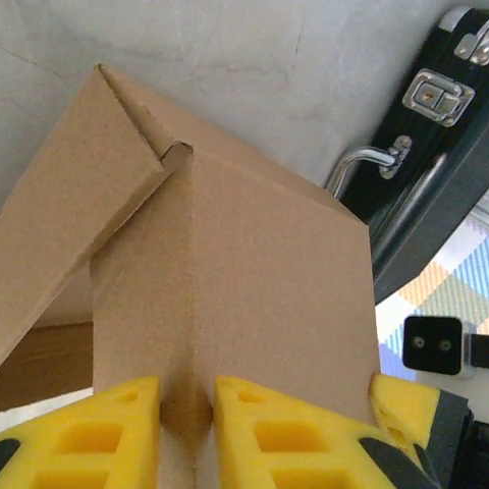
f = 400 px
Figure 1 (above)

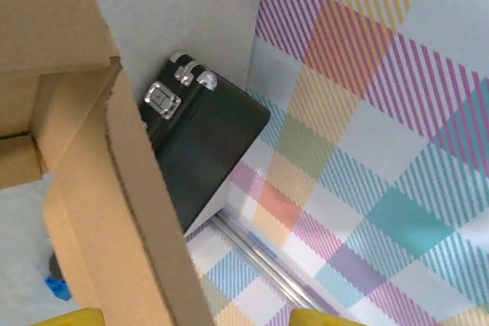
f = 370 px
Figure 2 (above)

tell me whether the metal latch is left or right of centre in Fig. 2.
Left

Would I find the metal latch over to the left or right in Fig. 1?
Right

